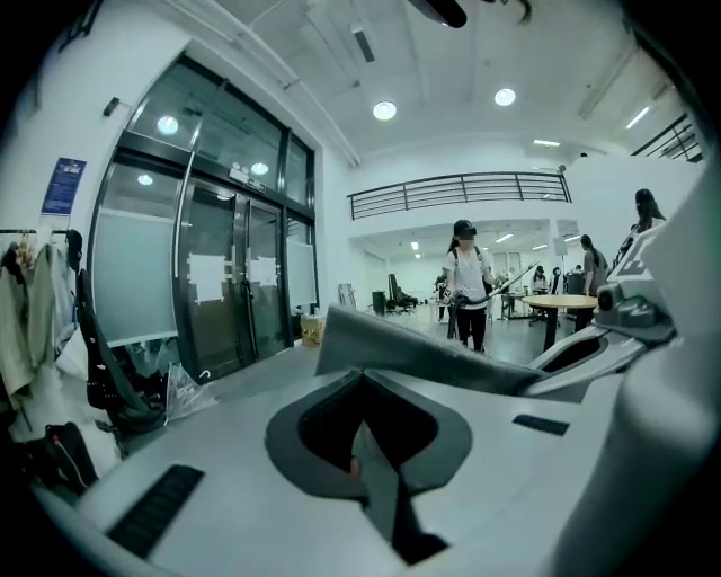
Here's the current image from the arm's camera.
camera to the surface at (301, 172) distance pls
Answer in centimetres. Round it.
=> 351
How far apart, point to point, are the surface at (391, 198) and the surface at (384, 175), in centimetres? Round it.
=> 85
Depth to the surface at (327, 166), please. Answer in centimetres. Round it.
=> 374
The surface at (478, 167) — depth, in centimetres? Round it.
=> 341
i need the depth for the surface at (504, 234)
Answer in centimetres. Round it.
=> 439
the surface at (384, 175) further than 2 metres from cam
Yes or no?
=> yes
